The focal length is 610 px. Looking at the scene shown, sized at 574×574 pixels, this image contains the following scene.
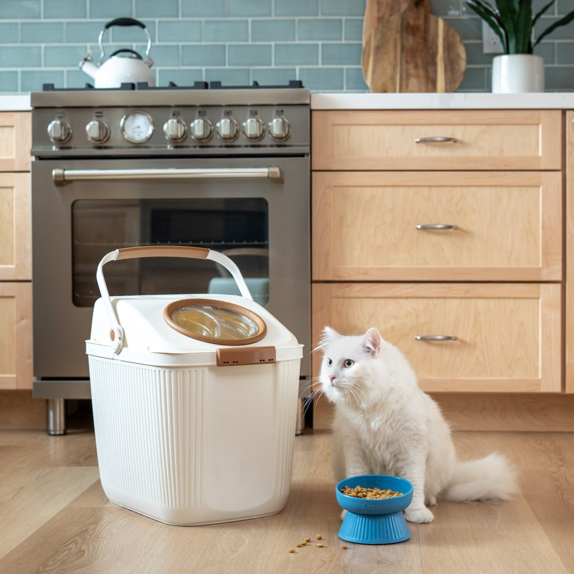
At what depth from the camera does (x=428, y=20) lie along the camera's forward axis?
7.74ft

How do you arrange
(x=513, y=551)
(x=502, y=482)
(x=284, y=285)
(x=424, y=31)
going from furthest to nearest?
(x=424, y=31)
(x=284, y=285)
(x=502, y=482)
(x=513, y=551)

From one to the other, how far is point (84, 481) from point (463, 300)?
1238 millimetres

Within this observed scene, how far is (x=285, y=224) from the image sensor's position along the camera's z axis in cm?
193

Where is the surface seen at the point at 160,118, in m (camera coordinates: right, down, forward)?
(-0.41, -0.54, 1.95)

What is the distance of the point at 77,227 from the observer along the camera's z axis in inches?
77.5

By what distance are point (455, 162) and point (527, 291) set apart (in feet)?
1.55

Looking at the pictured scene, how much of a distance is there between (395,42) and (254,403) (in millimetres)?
1716

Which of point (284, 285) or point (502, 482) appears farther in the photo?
point (284, 285)

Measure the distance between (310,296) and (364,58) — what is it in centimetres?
109

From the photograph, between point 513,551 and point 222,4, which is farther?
point 222,4

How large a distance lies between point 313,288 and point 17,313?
3.20 feet

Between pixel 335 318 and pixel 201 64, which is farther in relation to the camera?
pixel 201 64

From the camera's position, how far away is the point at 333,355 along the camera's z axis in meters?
1.24

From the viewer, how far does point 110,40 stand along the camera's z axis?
257 cm

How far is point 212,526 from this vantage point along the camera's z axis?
1.19 m

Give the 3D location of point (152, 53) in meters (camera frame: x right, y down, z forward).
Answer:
(-0.57, -0.99, 2.57)

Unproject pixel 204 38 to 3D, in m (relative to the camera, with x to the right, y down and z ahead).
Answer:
(-0.35, -1.05, 2.57)

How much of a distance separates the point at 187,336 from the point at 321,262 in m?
0.89

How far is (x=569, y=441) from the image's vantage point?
1.90 meters

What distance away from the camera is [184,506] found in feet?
3.82

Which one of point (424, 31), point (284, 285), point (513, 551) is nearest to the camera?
point (513, 551)

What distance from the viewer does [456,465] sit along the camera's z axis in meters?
1.39
